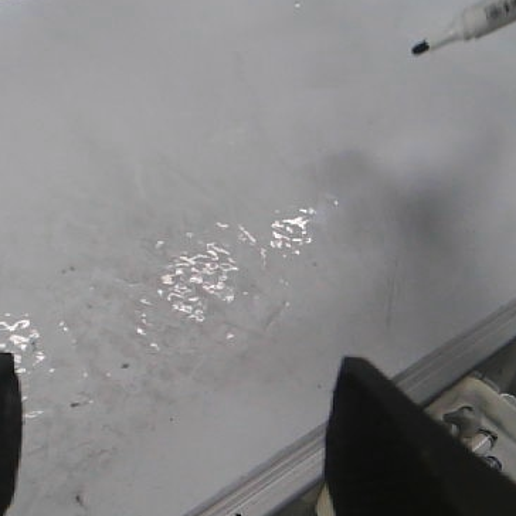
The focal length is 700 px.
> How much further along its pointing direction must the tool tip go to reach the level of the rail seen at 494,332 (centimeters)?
26.3 cm or so.
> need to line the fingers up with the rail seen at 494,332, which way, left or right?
Going by the photo, right.
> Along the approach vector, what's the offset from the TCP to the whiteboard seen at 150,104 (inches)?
Around 8.3 in forward.
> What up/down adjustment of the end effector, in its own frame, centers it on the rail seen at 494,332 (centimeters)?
You'd move 14.5 cm down.
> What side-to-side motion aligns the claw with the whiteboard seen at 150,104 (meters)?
Best guess: 0.010 m to the left.
